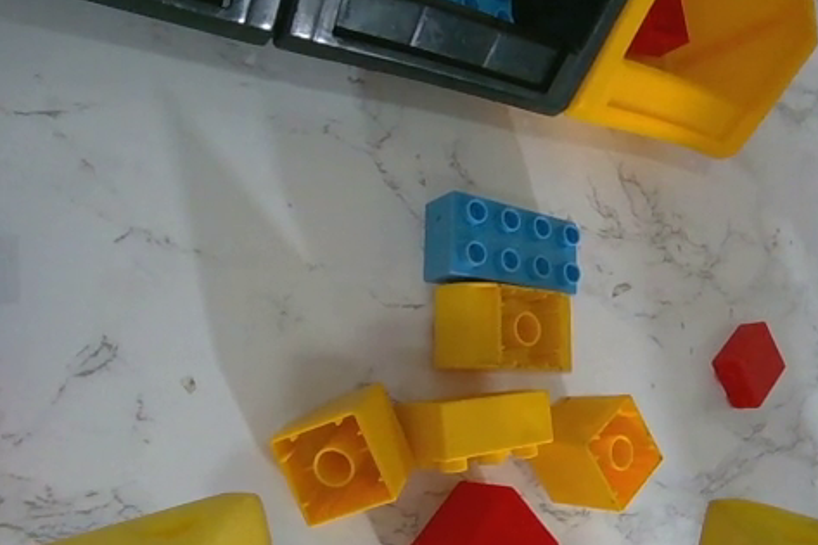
Sliding the blue eight-stud brick @ (502, 243) over to the small red brick @ (749, 362) would move it in the image in this vertical direction: down.
If the robot picked up the small red brick @ (749, 362), it would carry it to the blue eight-stud brick @ (502, 243) by moving it to the left in the frame.
The small red brick @ (749, 362) sits, compared with the yellow square brick @ (502, 329), to the right in the photo.
In this shot, the vertical image direction of the blue eight-stud brick @ (502, 243) with respect to the yellow square brick @ (502, 329) is up.
